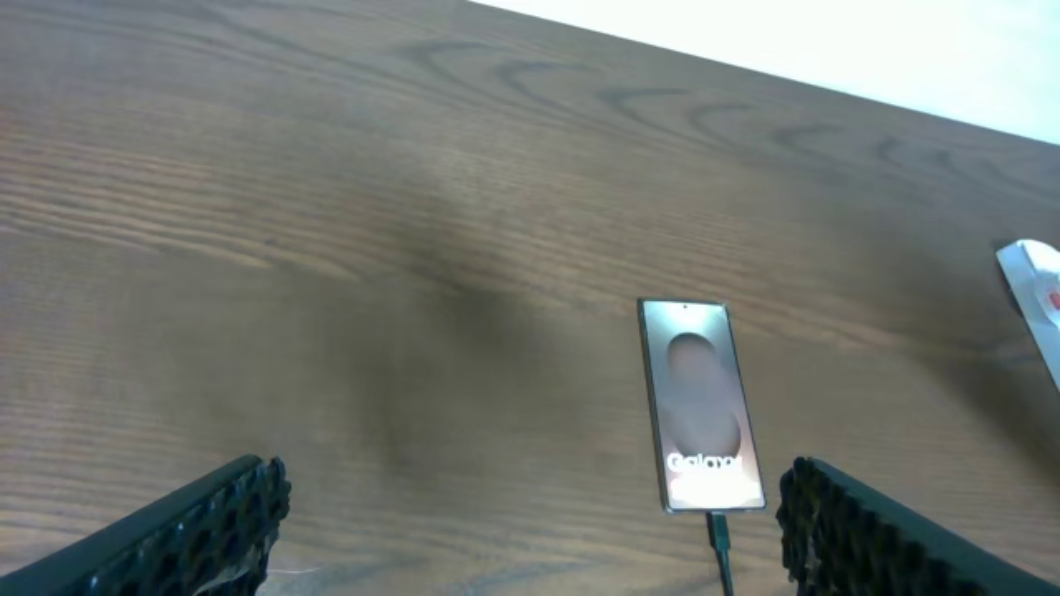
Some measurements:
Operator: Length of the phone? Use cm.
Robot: approximately 15.9 cm
